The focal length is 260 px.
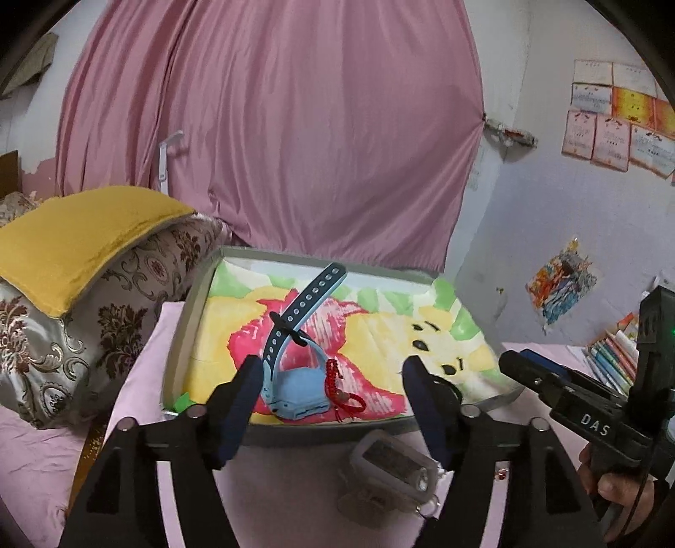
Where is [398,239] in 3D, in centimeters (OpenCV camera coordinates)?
(34.4, -29.1, 133.5)

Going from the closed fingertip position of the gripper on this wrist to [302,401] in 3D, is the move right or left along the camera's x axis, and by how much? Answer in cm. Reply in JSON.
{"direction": "left", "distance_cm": 2.1}

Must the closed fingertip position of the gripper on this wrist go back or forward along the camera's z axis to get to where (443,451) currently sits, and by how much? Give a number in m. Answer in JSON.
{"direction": "back", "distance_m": 0.065}

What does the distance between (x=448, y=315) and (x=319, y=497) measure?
320 mm

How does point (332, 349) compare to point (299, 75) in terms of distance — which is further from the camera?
point (299, 75)

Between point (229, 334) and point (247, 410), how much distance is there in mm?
158

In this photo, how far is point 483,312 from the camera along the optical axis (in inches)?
51.07

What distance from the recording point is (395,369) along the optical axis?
248mm

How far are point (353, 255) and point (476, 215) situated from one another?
31.37 inches

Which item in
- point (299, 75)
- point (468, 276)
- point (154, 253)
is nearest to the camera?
point (154, 253)

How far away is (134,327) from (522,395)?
661 mm

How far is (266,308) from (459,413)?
0.238 meters

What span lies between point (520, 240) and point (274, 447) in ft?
4.643

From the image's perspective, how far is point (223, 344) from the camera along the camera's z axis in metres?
0.217

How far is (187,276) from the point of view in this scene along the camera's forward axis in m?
0.648

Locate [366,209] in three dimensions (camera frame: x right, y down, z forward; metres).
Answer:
(0.165, -0.416, 1.232)

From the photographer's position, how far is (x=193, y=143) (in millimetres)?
970

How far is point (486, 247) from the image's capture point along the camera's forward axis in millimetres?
1324

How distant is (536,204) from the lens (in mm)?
953

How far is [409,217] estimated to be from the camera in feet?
4.196

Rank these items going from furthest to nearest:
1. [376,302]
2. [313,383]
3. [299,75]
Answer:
1. [299,75]
2. [376,302]
3. [313,383]

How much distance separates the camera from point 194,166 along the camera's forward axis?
1026 mm

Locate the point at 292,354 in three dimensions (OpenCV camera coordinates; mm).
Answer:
(-38, 56, 232)

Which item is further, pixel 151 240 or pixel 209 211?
pixel 209 211

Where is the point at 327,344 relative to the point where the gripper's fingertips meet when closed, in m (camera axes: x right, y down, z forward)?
(-0.006, 0.016, 0.126)

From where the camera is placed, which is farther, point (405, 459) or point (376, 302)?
point (376, 302)

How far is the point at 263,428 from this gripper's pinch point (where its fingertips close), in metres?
0.058
